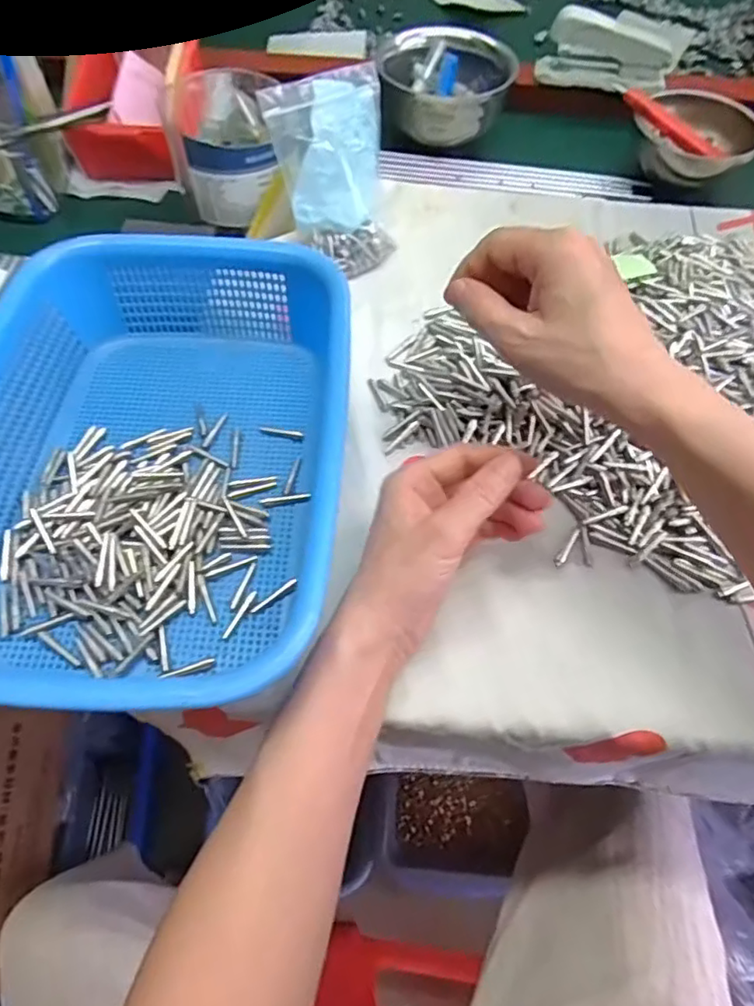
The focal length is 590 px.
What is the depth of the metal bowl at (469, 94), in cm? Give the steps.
Endpoints: (376, 68), (518, 68)
True size ~ 13.2 cm
Size in pixels = 518 - 376 = 142 px
Distance = focal length * true size / size in pixels = 590 * 13.2 / 142 = 54.8 cm
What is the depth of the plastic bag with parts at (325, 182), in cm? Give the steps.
Endpoints: (314, 75), (368, 271)
True size ~ 15.1 cm
Size in pixels = sqrt((368 - 314)**2 + (271 - 75)**2) = 203 px
Distance = focal length * true size / size in pixels = 590 * 15.1 / 203 = 43.9 cm
